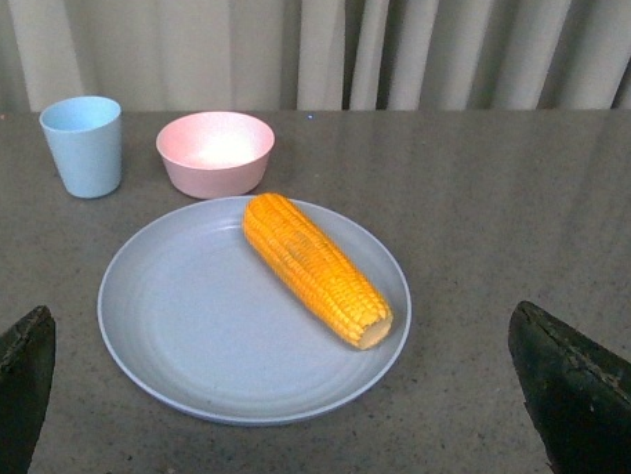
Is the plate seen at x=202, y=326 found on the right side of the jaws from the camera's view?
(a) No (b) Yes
(a)
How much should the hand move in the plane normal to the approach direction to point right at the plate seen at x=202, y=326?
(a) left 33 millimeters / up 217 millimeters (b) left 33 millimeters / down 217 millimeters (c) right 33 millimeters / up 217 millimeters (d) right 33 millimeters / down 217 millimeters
(b)
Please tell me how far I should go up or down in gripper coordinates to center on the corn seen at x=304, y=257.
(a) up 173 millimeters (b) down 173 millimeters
(b)
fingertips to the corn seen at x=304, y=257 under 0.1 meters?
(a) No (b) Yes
(a)
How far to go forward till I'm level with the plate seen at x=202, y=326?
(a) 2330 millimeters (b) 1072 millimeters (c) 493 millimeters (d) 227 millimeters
(d)
